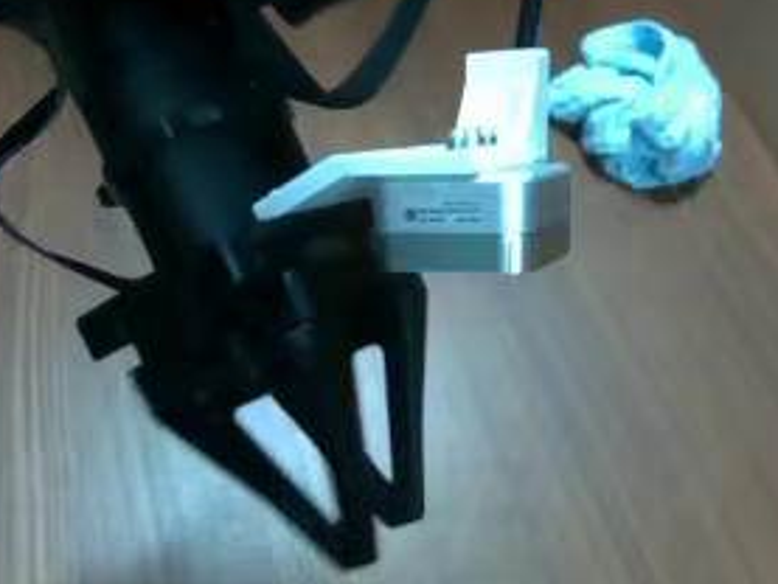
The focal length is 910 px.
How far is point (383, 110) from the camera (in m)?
0.633
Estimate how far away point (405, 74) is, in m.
0.654
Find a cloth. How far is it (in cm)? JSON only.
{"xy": [638, 96], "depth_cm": 60.4}
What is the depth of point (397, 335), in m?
0.279
